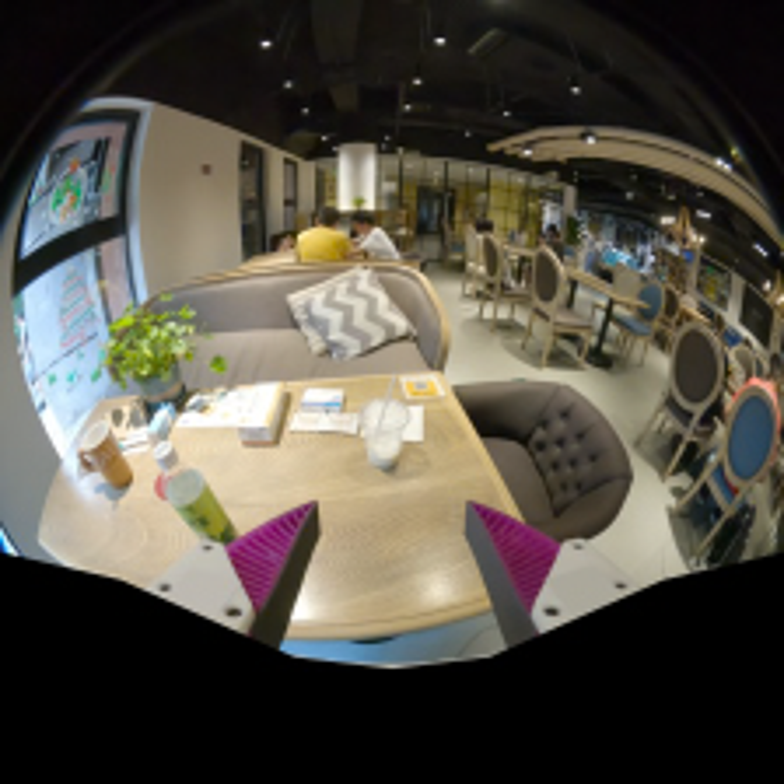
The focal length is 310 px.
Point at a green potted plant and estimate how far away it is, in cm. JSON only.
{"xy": [152, 341], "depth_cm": 55.3}
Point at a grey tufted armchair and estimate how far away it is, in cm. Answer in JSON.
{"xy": [554, 449], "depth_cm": 85.0}
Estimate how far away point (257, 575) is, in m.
0.080
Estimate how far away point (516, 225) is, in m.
5.432
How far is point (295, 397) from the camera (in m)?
0.731
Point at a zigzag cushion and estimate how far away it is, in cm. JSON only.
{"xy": [344, 316], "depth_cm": 135.2}
